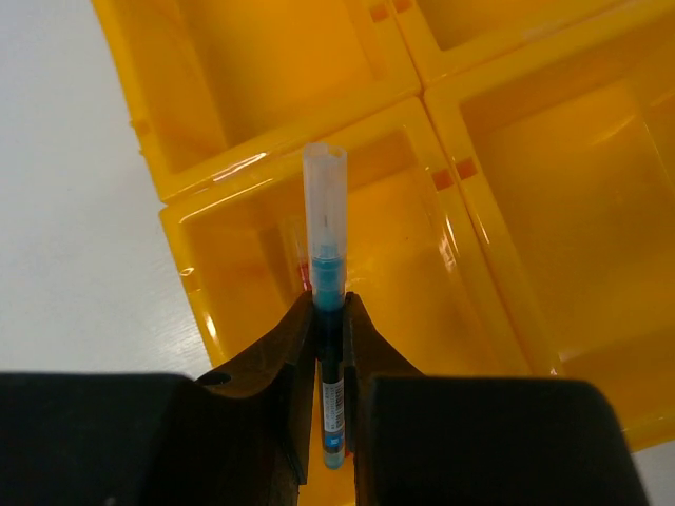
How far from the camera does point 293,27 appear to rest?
0.794 ft

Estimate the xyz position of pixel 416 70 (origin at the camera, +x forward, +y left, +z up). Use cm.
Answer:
(15.8, -2.7, 6.9)

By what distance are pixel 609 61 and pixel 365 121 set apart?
0.355 ft

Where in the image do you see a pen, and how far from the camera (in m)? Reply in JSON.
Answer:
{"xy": [325, 211], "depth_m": 0.107}

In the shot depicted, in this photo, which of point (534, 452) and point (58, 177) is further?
point (58, 177)

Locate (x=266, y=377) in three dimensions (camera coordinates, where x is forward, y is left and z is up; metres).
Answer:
(0.075, 0.015, -0.023)

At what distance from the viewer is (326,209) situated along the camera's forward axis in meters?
0.106

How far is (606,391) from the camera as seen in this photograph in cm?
20.1

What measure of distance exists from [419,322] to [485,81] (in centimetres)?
12.9

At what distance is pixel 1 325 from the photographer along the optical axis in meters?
0.281

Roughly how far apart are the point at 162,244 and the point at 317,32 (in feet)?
0.525

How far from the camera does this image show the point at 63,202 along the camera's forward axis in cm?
27.4

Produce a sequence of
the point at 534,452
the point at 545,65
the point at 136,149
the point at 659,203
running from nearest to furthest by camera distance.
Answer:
the point at 534,452 → the point at 545,65 → the point at 659,203 → the point at 136,149

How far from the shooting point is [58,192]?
27.4cm

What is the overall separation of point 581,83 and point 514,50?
0.199 ft

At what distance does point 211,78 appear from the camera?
0.243 m

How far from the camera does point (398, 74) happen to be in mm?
158

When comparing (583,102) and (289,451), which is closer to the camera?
(289,451)
